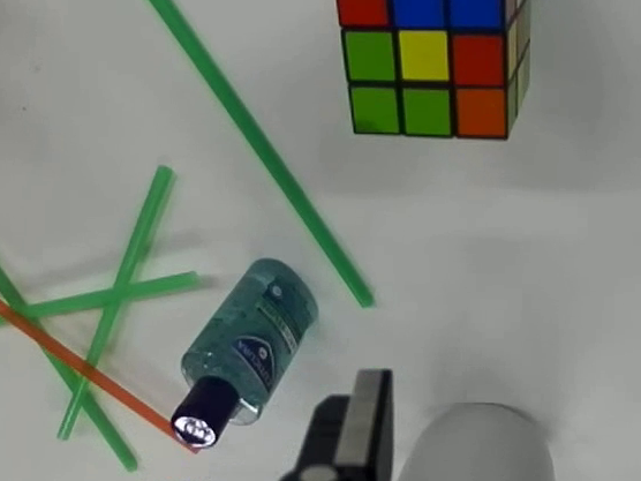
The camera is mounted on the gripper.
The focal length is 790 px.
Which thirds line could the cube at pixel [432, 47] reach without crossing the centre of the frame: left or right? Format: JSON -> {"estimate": "right"}
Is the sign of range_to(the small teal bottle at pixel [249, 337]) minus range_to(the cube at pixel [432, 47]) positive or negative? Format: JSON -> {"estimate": "positive"}
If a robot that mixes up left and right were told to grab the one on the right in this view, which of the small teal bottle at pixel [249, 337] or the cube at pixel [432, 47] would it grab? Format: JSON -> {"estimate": "the small teal bottle"}
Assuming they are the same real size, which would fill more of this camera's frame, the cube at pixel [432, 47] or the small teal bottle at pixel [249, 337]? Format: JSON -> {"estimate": "the cube"}
